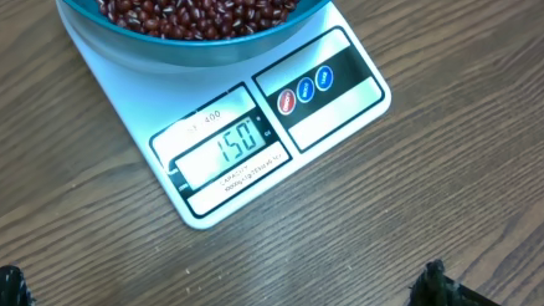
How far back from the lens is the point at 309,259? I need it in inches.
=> 10
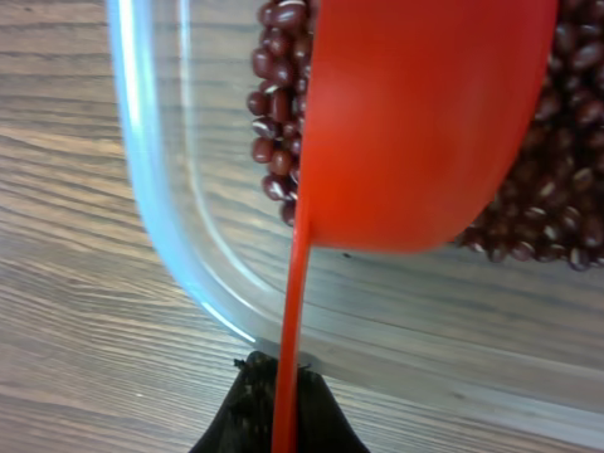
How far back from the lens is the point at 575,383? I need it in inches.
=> 6
